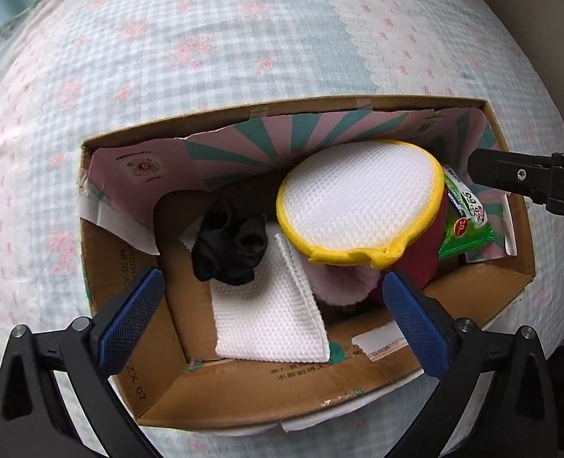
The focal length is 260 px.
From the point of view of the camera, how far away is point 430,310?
3.12 inches

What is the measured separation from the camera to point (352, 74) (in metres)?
0.252

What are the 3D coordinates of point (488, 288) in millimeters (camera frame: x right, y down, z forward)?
(175, 58, 168)

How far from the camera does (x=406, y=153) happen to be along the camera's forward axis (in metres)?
0.154

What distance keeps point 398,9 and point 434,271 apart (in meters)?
0.395

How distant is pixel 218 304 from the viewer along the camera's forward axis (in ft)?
0.676

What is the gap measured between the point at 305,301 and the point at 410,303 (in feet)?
0.280

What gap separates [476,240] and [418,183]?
116 millimetres

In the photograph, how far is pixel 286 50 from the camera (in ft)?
0.807

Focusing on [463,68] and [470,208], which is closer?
[470,208]

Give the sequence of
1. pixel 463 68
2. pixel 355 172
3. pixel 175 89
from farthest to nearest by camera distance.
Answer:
pixel 463 68 > pixel 175 89 > pixel 355 172

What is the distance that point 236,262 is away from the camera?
168mm

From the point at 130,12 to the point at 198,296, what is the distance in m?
0.395

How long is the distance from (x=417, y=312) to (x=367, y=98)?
0.414 ft

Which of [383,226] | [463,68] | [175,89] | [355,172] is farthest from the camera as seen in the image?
[463,68]

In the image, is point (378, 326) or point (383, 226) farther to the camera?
point (378, 326)

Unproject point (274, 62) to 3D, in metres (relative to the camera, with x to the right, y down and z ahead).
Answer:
(-0.008, -0.180, 0.243)

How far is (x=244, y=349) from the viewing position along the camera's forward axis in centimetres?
18.4

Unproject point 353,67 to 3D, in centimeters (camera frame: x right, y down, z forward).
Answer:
(8.6, -18.5, 25.3)

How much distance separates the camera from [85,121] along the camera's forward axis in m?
0.214

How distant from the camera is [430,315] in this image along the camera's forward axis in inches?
3.03

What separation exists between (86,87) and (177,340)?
304 millimetres

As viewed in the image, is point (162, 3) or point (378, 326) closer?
point (378, 326)
